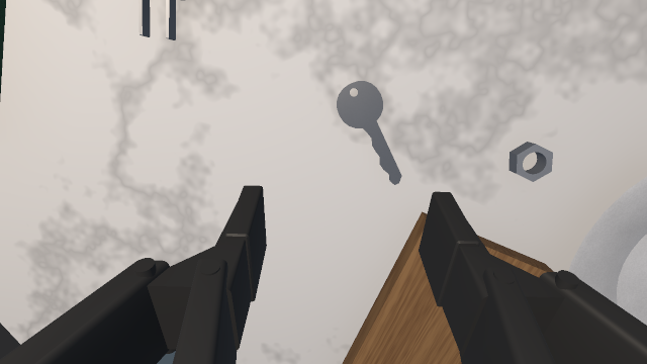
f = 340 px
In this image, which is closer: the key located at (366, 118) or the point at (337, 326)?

key located at (366, 118)

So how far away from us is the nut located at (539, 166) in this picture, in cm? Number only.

16.7

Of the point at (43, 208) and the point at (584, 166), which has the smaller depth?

point at (584, 166)

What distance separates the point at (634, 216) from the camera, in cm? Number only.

16.1

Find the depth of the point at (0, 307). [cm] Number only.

22.0

